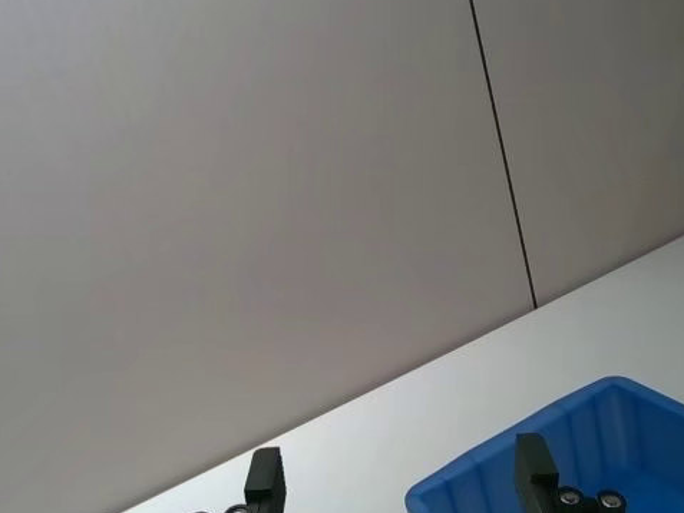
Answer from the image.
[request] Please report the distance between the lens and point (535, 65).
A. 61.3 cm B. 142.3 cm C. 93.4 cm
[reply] A.
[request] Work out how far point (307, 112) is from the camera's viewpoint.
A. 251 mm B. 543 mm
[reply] B.
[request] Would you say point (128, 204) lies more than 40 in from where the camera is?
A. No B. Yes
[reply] A.
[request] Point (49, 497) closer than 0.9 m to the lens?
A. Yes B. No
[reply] A.
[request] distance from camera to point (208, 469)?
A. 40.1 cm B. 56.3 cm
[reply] B.
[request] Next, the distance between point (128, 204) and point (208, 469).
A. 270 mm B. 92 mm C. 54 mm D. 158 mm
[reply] A.
